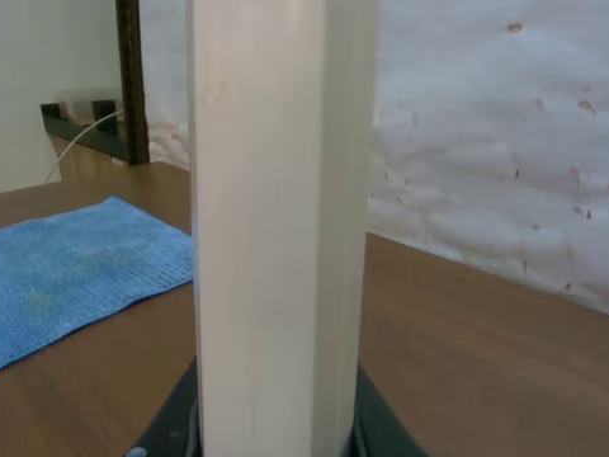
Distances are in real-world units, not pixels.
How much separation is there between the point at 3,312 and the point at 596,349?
1.704 ft

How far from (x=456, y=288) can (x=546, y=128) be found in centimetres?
17.3

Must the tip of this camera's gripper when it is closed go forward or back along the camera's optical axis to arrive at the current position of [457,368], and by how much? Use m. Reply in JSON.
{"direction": "forward", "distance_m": 0.232}

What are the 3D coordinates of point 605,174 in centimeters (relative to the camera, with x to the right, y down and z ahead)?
(26.4, -4.7, 38.5)

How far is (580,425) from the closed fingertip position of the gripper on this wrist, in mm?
283

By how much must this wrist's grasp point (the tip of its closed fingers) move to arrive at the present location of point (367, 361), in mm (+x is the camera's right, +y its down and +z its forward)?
(57, 75, 236)

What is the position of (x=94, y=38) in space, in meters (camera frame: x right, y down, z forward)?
(-0.770, -0.696, 1.459)

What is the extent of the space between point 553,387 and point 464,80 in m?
0.298

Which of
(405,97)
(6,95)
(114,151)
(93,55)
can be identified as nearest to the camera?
(405,97)

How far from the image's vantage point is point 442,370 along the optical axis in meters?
0.329

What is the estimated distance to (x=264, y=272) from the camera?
2.13 inches

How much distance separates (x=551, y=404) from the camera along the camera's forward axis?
302 mm

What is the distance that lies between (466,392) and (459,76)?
0.312m

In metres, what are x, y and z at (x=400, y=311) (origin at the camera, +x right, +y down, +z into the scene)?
(0.089, 0.078, 0.399)

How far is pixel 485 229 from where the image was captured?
464mm

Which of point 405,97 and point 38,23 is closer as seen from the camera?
point 405,97

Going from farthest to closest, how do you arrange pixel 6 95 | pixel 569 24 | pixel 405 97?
pixel 6 95
pixel 405 97
pixel 569 24

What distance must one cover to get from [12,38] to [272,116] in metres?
1.669

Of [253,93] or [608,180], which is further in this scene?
[608,180]

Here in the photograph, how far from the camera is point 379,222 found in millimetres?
551

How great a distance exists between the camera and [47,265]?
17.56 inches

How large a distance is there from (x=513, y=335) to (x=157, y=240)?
15.64 inches

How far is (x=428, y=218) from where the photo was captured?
0.506 metres

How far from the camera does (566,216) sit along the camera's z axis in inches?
16.21

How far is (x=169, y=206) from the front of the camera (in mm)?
633

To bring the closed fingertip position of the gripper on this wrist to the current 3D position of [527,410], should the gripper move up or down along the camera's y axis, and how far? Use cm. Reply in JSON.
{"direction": "down", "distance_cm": 9.4}

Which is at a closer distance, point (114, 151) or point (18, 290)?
point (18, 290)
